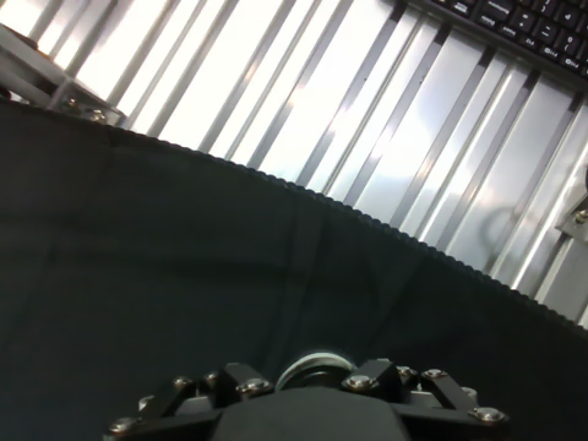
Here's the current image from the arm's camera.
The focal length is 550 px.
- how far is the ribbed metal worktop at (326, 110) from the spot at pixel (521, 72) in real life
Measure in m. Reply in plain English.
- ~0.156 m
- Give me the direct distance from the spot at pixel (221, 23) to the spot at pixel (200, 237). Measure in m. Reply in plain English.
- ~0.166 m
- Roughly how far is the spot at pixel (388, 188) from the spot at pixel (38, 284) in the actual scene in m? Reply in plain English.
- Approximately 0.269 m.
